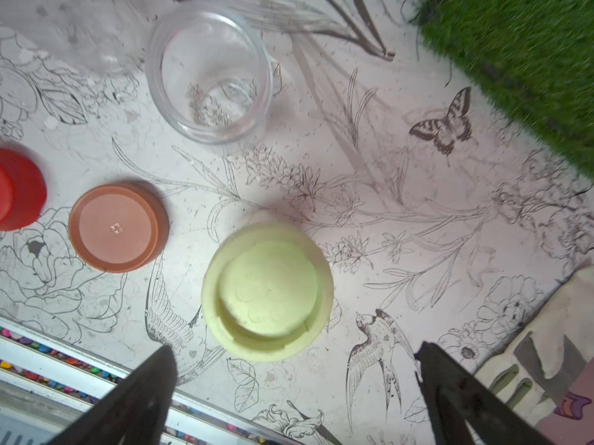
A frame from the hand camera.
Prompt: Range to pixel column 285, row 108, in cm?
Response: 26.8

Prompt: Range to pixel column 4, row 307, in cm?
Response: 25.3

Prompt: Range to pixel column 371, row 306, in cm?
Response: 31.3

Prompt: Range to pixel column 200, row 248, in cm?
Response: 27.4

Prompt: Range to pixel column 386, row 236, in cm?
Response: 30.4

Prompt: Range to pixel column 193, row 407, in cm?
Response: 29.5

